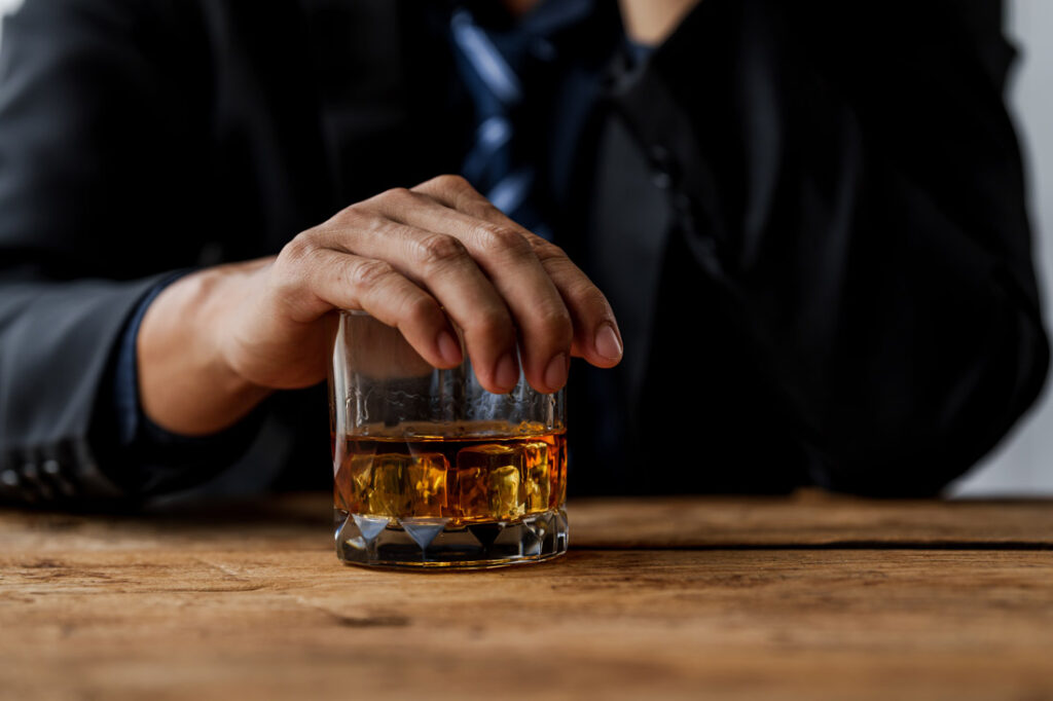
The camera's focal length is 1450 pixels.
The z-distance from the camera to the glass tumbler at column 439, row 458 is 20 in.
Comparing how far the spot at column 92, row 474 and the spot at column 518, row 438 are from the camera, the farther is the spot at column 92, row 474.
In this image, the depth of the spot at column 119, row 432 is roughly 26 in.
The spot at column 155, row 440 is at a depth of 26 in.
From the spot at column 518, row 438 to the glass tumbler at column 439, row 458 it is 1 in.
